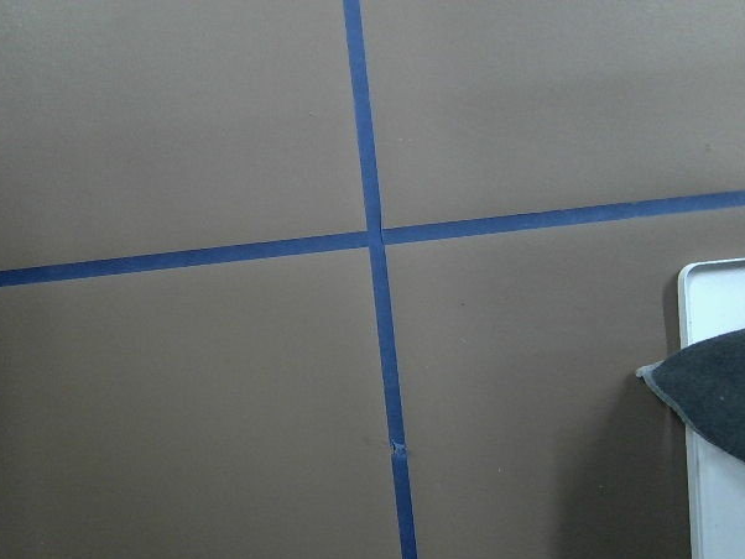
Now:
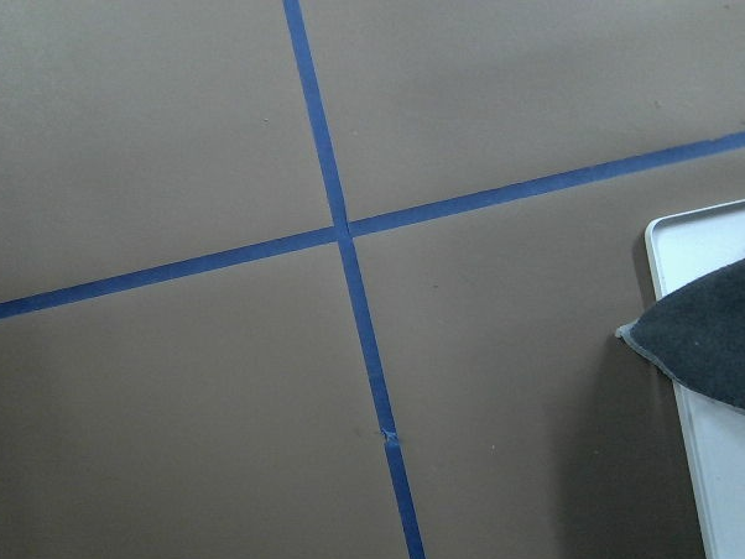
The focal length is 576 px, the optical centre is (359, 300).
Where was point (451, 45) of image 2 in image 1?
[509, 60]
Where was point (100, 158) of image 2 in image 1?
[136, 133]
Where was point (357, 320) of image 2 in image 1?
[379, 329]
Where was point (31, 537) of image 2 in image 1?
[25, 508]
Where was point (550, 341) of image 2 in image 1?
[569, 372]
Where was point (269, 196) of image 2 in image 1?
[305, 192]
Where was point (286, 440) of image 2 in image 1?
[293, 440]
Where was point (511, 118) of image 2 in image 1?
[560, 143]
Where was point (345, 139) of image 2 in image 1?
[390, 143]
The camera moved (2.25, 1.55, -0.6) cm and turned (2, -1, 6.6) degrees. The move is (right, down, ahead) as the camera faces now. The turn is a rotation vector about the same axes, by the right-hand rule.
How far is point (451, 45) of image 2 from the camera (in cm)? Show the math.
In image 1: (509, 60)
Lens distortion: small
Without the rotation = (509, 60) rotated by (-2, 1, -6.6) degrees = (490, 66)
Disparity in x = 490 − 451 = 39 px
Pixels from centre = 490 − 359 = 131 px
Depth = (focal length × move right − pixels from centre × move ahead) / disparity = (576 × 2.25 − 131 × (-0.6)) / 39 = (1296 − (-78.6)) / 39 = 1374.6 / 39 = 35.2 cm
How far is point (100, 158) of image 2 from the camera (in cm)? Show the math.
In image 1: (136, 133)
Lens distortion: small
Without the rotation = (136, 133) rotated by (-2, 1, -6.6) degrees = (133, 181)
Disparity in x = 133 − 100 = 33 px
Pixels from centre = 133 − 359 = -226 px
Depth = (focal length × move right − pixels from centre × move ahead) / disparity = (576 × 2.25 − (-226) × (-0.6)) / 33 = (1296 − 135.6) / 33 = 1160.4 / 33 = 35.2 cm
